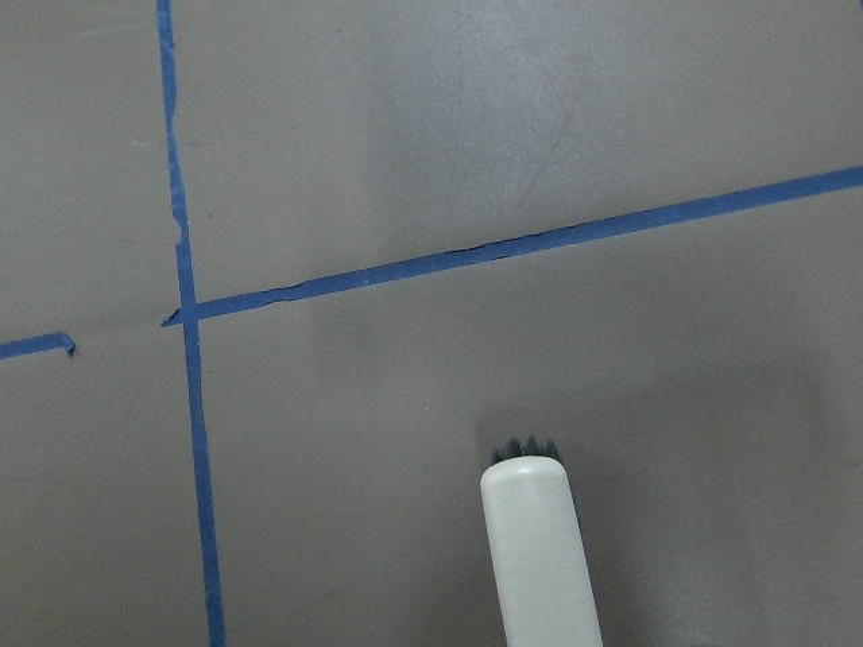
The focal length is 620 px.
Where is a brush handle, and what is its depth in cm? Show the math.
Pixel: (534, 538)
Edges: (494, 564), (583, 547)
Apparent span = √((583 − 494)² + (564 − 547)²) = 91 px
Physical span ≈ 3.9 cm
Depth = focal length × physical span / apparent span = 620 × 3.9 / 91 = 26.6 cm
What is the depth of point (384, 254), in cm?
35.9
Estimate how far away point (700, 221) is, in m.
0.326
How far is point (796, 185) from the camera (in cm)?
31.8
